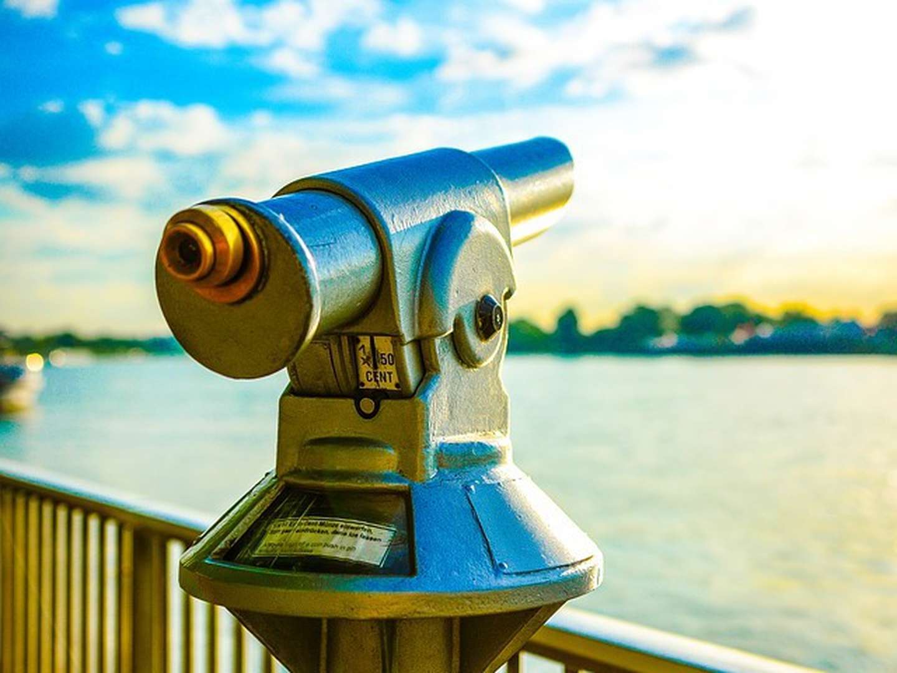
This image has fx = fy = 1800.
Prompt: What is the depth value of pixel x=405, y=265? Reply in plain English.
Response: Pixel x=405, y=265 appears at a camera distance of 61.0 inches.

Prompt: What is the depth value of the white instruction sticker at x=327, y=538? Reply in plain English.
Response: The white instruction sticker at x=327, y=538 appears at a camera distance of 60.1 inches.

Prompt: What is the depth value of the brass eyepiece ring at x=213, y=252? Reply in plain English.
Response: The brass eyepiece ring at x=213, y=252 appears at a camera distance of 55.7 inches.

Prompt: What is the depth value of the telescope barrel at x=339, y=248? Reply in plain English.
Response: The telescope barrel at x=339, y=248 appears at a camera distance of 58.9 inches.

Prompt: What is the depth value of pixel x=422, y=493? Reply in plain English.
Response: Pixel x=422, y=493 appears at a camera distance of 60.9 inches.

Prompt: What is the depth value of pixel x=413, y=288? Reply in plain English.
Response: Pixel x=413, y=288 appears at a camera distance of 61.3 inches.

